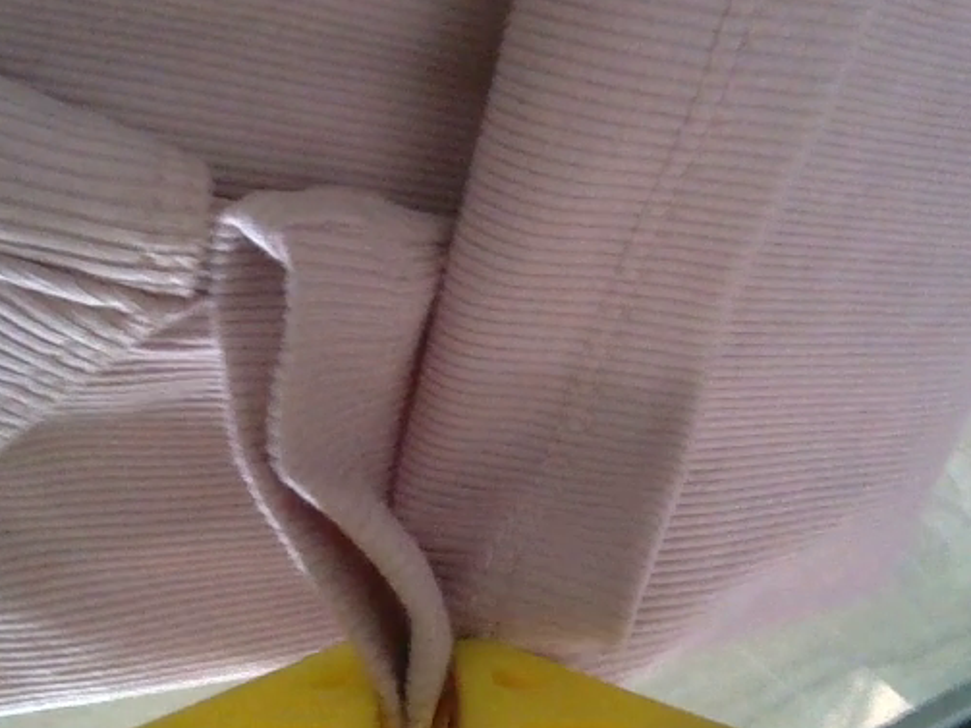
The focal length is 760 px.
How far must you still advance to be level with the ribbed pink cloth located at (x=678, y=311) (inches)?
0.6 in.

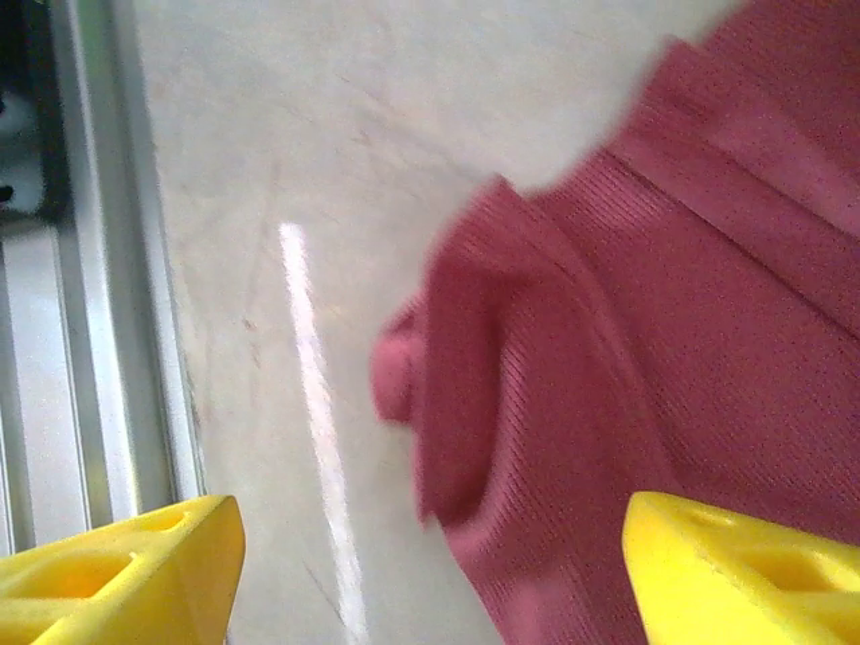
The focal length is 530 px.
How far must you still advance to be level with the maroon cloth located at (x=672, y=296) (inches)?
2.5 in.

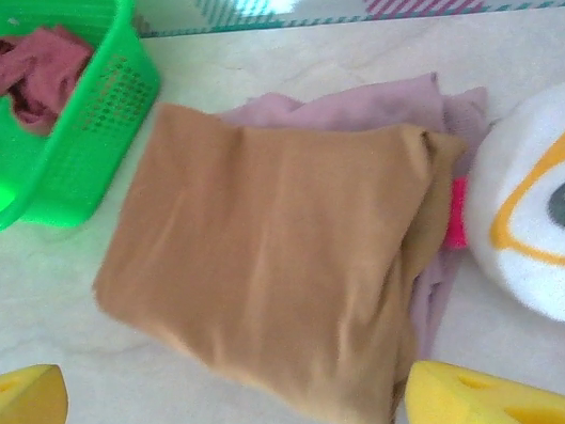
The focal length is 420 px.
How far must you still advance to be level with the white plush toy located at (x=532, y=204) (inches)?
4.0 in.

